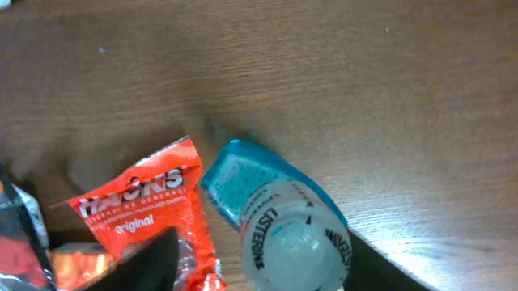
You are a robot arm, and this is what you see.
Are the gripper and the red snack packet at [146, 201] aligned to within 2 inches? -> no
After going 7 inches forward, am I still short of the red snack packet at [146, 201]? -> no
